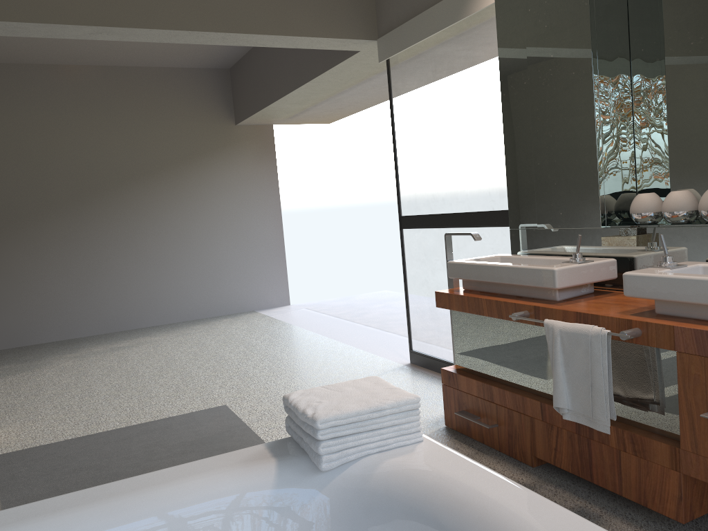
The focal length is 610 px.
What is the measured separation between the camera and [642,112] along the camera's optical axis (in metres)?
2.72

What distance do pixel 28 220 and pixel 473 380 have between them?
5.57 m

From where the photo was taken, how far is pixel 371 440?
1628 millimetres

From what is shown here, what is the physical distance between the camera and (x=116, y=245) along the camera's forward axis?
6988 millimetres

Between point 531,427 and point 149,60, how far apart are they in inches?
235

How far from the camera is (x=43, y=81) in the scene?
21.7 ft

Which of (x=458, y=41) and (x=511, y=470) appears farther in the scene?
(x=458, y=41)

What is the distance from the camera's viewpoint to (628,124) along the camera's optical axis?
9.02 feet

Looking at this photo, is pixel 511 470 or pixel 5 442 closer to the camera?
pixel 511 470

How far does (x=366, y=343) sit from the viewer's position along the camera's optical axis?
5277 millimetres

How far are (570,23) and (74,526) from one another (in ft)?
8.72

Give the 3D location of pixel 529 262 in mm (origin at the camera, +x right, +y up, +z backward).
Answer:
(853, -15, -2985)

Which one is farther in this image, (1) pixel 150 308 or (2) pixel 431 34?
(1) pixel 150 308

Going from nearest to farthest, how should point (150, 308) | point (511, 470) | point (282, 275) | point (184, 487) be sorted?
1. point (184, 487)
2. point (511, 470)
3. point (150, 308)
4. point (282, 275)

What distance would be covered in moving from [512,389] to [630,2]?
1788 millimetres

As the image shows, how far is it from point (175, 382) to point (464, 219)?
2446 mm

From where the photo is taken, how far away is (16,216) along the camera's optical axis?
6536 millimetres

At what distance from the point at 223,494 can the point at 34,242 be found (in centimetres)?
600

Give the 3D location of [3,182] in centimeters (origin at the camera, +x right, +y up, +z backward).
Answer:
(-370, 81, -647)

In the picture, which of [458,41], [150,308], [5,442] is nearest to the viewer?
[5,442]

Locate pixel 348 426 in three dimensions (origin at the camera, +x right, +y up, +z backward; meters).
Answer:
(-0.02, -0.44, -1.60)

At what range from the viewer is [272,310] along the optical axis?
25.1 ft

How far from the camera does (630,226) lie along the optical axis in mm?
2596
